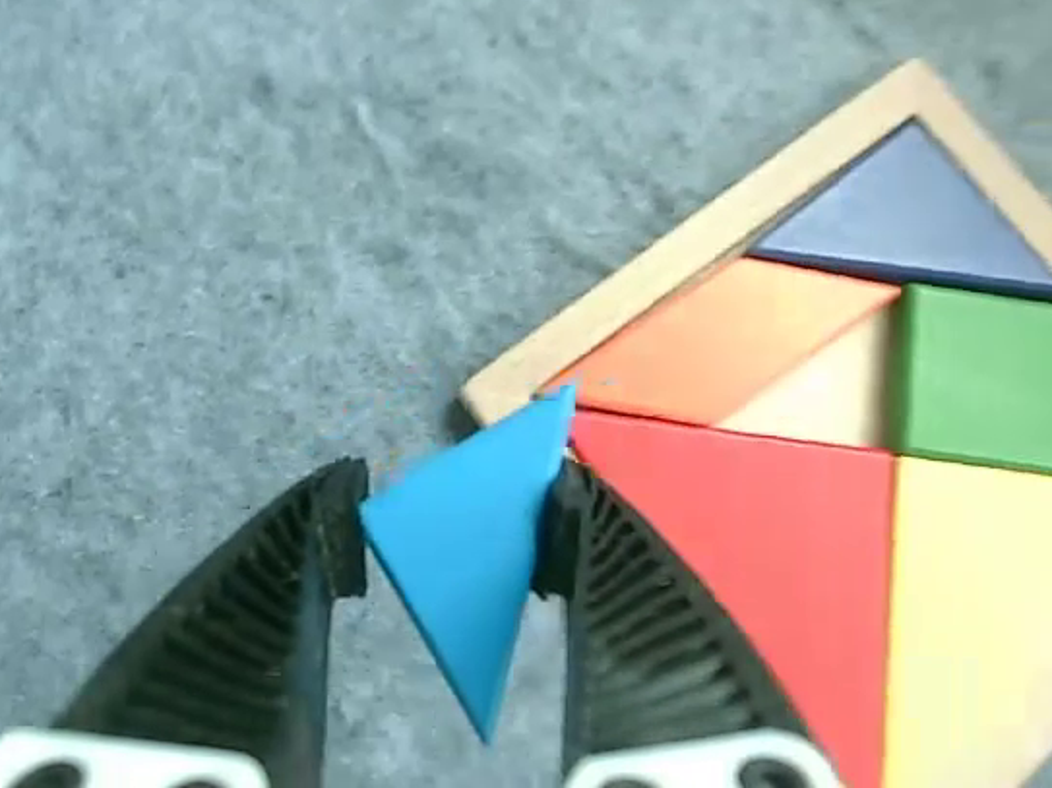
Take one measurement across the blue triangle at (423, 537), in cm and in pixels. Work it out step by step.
True size: about 2.4 cm
Edge pixels: (363, 523), (534, 565)
Size in the image = sqrt((534 - 363)^2 + (565 - 523)^2) = 176 px
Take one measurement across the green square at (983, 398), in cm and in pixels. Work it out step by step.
True size: about 3.4 cm
Edge pixels: (975, 464), (996, 297)
Size in the image = sqrt((996 - 975)^2 + (464 - 297)^2) = 168 px
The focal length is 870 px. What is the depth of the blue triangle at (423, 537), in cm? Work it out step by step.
Distance from the camera = focal length * true size / size in the image = 870 * 2.4 / 176 = 11.9 cm
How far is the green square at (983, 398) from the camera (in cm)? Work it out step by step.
Distance from the camera = focal length * true size / size in the image = 870 * 3.4 / 168 = 17.6 cm
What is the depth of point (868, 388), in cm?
17.8
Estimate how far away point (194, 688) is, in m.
0.08
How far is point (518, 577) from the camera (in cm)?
11.6
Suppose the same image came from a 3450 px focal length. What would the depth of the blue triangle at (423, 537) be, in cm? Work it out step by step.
Distance from the camera = focal length * true size / size in the image = 3450 * 2.4 / 176 = 47.0 cm
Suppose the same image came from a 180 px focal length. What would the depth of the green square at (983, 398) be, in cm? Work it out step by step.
Distance from the camera = focal length * true size / size in the image = 180 * 3.4 / 168 = 3.6 cm
